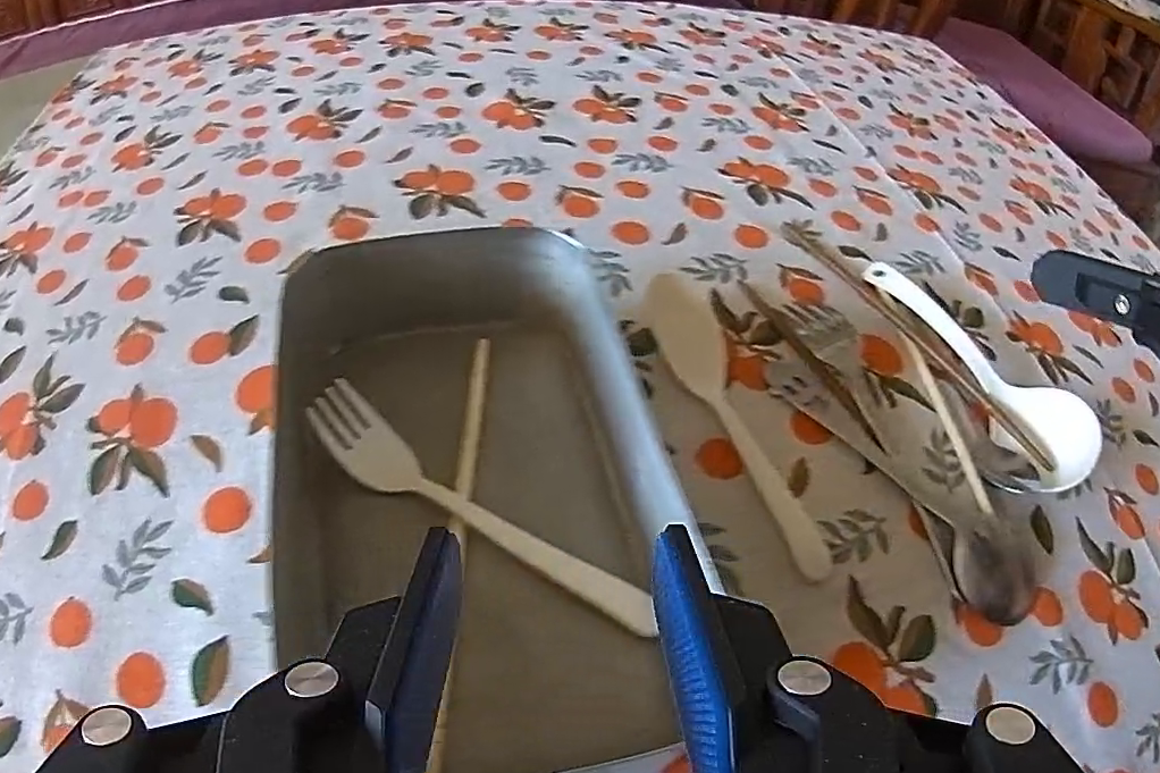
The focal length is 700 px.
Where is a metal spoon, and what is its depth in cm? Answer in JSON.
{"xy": [997, 576], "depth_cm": 24.0}
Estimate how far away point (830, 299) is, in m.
0.355
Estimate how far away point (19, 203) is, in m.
0.382
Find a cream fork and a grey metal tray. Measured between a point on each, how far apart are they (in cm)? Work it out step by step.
Cream fork: pixel (379, 453), depth ≈ 25.6 cm
Grey metal tray: pixel (628, 395), depth ≈ 24.0 cm
Gap across the image ≈ 9.4 cm
Depth gap = 25.6 - 24.0 = 1.6 cm
Straight-line distance = √(gap across the image² + depth gap²) = √(9.4² + 1.6²) = 9.5 cm
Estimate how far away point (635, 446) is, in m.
0.243
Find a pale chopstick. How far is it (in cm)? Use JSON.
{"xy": [471, 419], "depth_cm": 28.0}
